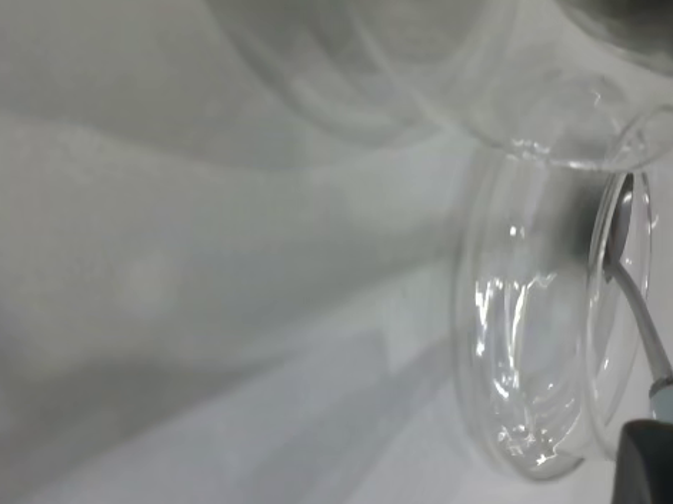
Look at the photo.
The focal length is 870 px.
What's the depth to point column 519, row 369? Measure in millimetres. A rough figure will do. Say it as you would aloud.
Two hundred millimetres
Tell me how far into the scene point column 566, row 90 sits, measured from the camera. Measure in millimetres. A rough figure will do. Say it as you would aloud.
Two hundred one millimetres
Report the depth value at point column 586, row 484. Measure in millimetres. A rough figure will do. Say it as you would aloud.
Two hundred forty-two millimetres
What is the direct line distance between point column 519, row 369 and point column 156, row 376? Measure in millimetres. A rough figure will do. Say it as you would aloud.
One hundred eight millimetres
